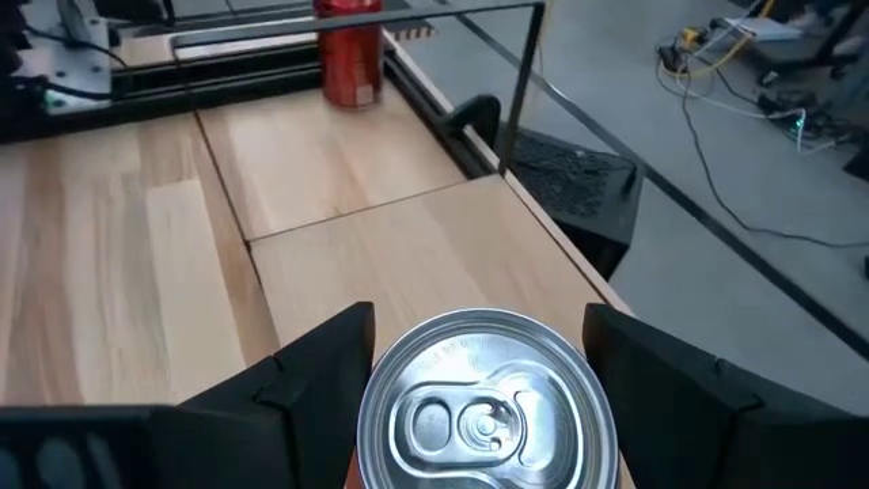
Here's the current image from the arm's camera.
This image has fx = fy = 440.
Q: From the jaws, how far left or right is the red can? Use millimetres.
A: Left by 96 millimeters.
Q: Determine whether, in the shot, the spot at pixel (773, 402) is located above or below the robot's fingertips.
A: Below.
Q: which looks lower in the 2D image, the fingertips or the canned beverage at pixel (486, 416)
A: The canned beverage at pixel (486, 416).
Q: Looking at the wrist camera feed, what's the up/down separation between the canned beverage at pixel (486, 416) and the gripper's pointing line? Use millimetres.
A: Down by 8 millimeters.
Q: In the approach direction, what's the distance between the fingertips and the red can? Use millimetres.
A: 365 millimeters.
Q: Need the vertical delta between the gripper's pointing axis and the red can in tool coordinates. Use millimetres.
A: Up by 87 millimeters.
